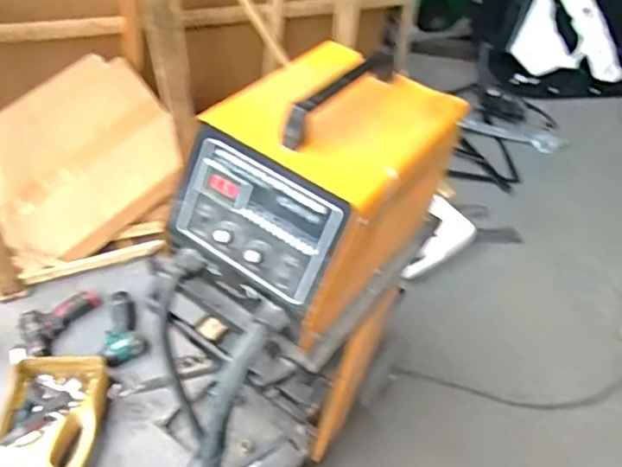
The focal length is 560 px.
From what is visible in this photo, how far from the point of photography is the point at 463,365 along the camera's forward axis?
4.916 ft

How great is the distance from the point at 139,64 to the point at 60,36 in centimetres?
21.7

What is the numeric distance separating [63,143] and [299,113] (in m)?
1.101

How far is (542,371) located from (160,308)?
110.1cm

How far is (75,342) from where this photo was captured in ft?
4.815

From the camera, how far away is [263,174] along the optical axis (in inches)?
29.83

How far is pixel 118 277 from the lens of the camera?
164.1cm

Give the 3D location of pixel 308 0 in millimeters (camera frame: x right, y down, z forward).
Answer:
(-7, -754, 1799)

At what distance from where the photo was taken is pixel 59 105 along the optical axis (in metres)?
1.578

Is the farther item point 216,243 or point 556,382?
point 556,382

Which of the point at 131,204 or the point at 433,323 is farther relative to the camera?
the point at 131,204

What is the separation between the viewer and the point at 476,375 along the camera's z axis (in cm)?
150.0

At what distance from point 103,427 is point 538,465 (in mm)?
1105

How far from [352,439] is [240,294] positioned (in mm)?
721

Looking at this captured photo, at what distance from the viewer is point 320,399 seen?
3.443ft

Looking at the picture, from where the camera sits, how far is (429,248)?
1485mm

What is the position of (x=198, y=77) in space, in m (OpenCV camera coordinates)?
(-0.366, -0.506, 1.805)

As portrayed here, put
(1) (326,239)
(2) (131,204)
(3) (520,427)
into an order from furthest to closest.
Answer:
(2) (131,204) > (3) (520,427) > (1) (326,239)

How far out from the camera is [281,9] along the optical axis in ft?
5.930

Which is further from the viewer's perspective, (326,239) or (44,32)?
(44,32)

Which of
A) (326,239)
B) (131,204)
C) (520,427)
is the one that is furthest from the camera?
(131,204)

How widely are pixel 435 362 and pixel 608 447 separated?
1.694 ft

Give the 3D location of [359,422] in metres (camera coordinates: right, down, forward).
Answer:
(0.123, 0.477, 1.404)
